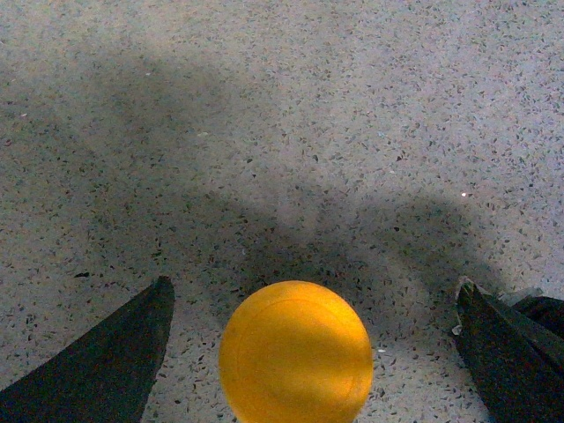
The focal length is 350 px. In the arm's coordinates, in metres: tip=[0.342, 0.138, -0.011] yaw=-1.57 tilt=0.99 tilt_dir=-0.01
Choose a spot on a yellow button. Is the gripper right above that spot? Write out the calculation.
Yellow button: pixel (296, 353)
Spot straight below the gripper: (312, 290)
Gap right in the image: about -0.006 m
Gap up in the image: about -0.018 m
Image right, in the arm's axes = (cos(yaw), sin(yaw)) = (cos(-1.57), sin(-1.57)) = (0.001, -1.000)
Image up, in the arm's axes = (-sin(yaw), cos(yaw)) = (1.000, 0.001)
Move = gap right * image right + gap up * image up = -0.006 * (0.001, -1.000) + (-0.018) * (1.000, 0.001) = (-0.018, 0.006) m
Target = tip + move = (0.342, 0.138) + (-0.018, 0.006) = (0.324, 0.144) m
Distance to move = sqrt((-0.018)^2 + 0.006^2) = 0.019 m
Lined up (within 0.02 m)? 0.019 < 0.02, so yes
